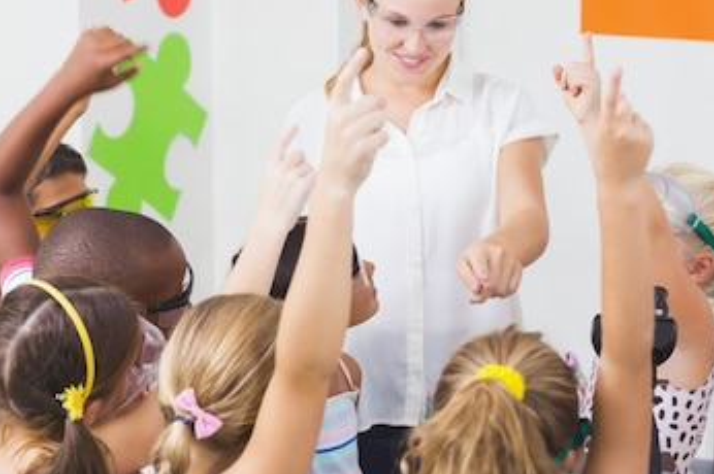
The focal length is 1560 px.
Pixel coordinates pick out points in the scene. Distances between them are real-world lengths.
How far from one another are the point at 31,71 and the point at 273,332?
2553 millimetres

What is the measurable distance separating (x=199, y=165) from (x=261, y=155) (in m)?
0.18

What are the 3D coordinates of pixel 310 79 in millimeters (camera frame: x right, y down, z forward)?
(-131, -449, 4466)

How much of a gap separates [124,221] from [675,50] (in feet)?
8.81

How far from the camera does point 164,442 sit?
1598 mm

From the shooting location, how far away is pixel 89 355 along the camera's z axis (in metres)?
1.84

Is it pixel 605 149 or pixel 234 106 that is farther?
pixel 234 106

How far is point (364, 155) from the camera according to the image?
1462 mm

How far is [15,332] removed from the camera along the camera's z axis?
184 cm

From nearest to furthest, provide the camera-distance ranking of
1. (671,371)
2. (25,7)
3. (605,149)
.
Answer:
(605,149)
(671,371)
(25,7)

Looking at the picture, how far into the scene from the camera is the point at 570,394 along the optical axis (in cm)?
154

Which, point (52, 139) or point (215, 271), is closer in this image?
point (52, 139)

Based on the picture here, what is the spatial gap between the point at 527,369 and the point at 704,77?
311cm

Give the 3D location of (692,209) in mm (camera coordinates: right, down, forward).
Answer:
(531, -44, 2450)

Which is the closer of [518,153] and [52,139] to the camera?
[52,139]

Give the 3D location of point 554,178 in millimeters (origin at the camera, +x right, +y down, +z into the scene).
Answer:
(598, -179, 4720)

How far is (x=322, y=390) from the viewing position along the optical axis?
1.54m

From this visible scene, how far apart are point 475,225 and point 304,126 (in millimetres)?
319

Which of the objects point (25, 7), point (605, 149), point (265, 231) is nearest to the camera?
point (605, 149)

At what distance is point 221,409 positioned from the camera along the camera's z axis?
1.60 meters

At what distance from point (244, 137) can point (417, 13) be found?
7.64 ft

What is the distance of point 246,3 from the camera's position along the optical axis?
14.9 ft

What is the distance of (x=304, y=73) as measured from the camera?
4.48 meters
